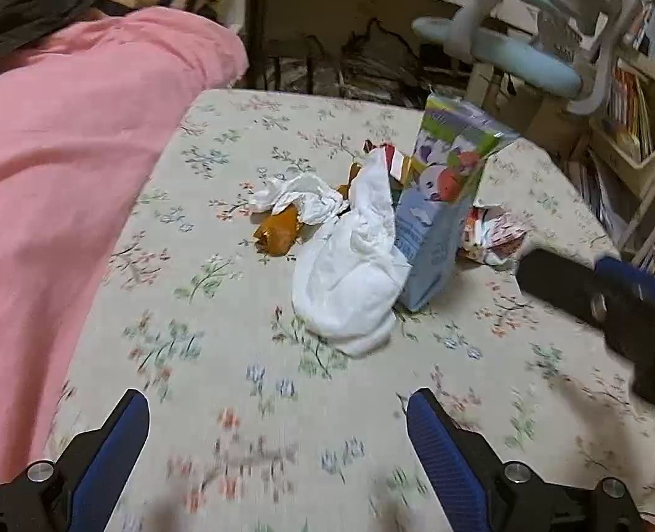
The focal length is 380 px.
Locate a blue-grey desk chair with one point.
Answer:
(527, 62)

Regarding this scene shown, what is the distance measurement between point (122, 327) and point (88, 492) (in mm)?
151

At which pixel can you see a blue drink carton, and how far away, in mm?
[438,201], 193 mm

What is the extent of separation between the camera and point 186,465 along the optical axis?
5.80 inches

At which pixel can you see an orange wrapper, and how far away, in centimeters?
(278, 232), 25.3 centimeters

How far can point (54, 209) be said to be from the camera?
0.678 ft

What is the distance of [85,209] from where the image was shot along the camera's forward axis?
0.762 feet

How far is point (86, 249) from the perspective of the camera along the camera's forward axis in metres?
0.220

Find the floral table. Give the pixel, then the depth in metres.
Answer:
(278,386), 0.189 metres

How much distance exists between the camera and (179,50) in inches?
19.61

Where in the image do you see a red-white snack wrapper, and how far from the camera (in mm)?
(490, 232), 294 mm

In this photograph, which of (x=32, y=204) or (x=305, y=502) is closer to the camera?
(x=305, y=502)

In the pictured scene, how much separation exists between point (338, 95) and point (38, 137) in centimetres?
141.3

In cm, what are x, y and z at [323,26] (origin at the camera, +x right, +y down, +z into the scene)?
(1.9, -110.2, 150.1)

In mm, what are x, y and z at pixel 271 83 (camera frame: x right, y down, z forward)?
(-206, -743, 1402)

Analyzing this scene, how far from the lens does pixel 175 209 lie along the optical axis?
273mm

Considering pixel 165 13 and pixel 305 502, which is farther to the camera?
pixel 165 13

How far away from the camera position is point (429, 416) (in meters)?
0.098

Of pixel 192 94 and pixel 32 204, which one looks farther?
pixel 192 94

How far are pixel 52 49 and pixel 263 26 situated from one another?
130.6 cm

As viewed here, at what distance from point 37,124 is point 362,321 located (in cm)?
31.5

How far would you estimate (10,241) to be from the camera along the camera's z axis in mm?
167
